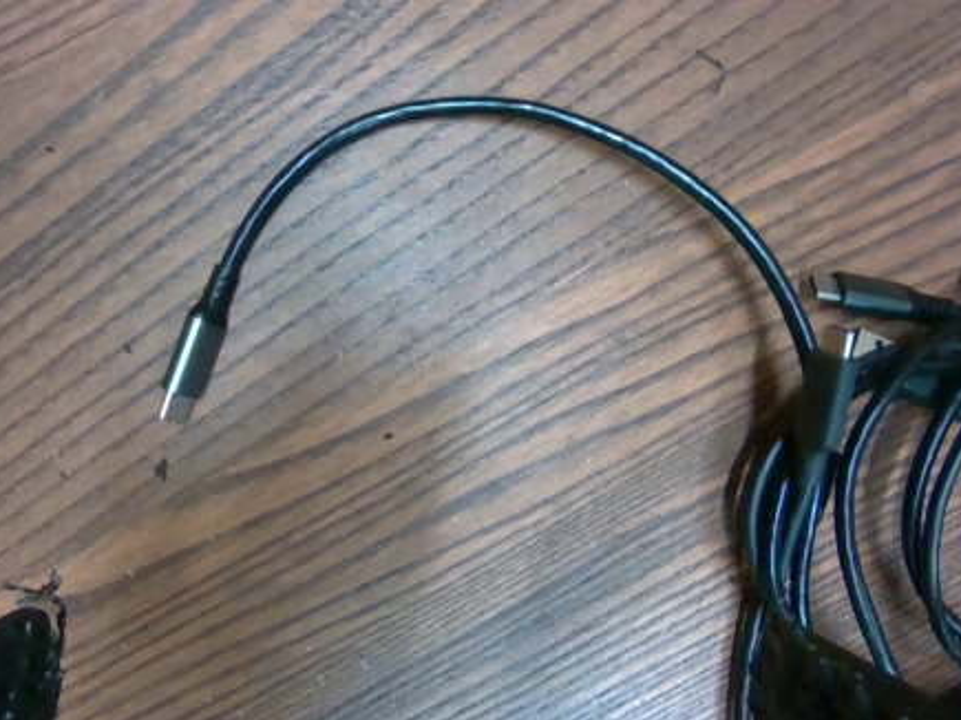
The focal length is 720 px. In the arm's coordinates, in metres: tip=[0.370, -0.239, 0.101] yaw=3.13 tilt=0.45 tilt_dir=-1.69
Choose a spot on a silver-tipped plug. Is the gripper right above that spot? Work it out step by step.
Silver-tipped plug: at (199, 343)
Spot straight below the gripper: (391, 513)
Error right in the picture ≈ -0.053 m
Error up in the picture ≈ 0.046 m
Picture right, in the arm's axes = (cos(yaw), sin(yaw)) = (cos(3.13), sin(3.13)) = (-1.000, 0.012)
Picture up, in the arm's axes = (-sin(yaw), cos(yaw)) = (-0.012, -1.000)
Move = error right × picture right + error up × picture up = -0.053 × (-1.000, 0.012) + 0.046 × (-0.012, -1.000) = (0.052, -0.047) m
New position = tip + move = (0.370, -0.239) + (0.052, -0.047) = (0.422, -0.286) m
Length of the move = √(0.052² + (-0.047)²) = 0.070 m
Lined up (within 0.02 m)? 0.070 ≥ 0.02, so no
